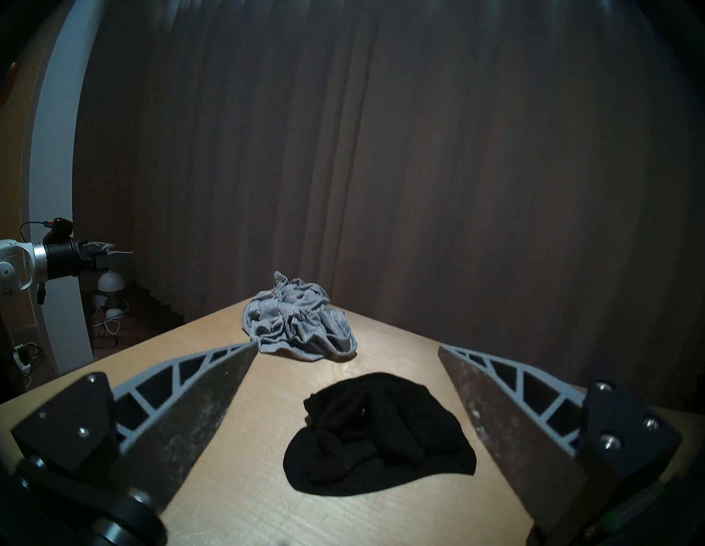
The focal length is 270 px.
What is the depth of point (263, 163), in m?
1.239
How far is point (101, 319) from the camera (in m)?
1.511
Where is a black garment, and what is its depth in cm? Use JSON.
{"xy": [378, 433], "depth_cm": 24.7}
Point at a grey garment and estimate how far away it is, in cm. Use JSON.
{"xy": [290, 319], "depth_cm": 41.0}
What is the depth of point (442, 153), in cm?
91.6
